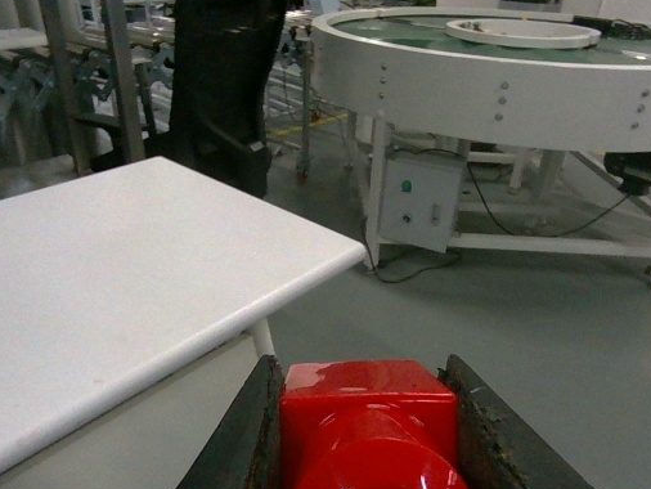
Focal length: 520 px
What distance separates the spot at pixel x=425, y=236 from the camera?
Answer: about 73.8 in
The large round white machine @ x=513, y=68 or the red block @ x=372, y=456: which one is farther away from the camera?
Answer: the large round white machine
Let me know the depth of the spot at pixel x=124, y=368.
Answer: about 18.4 in
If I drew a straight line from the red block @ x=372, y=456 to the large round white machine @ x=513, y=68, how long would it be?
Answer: about 62.3 in
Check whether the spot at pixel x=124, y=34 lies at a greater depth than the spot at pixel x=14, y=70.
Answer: no
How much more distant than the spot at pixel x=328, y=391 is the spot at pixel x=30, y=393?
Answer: about 13.9 in
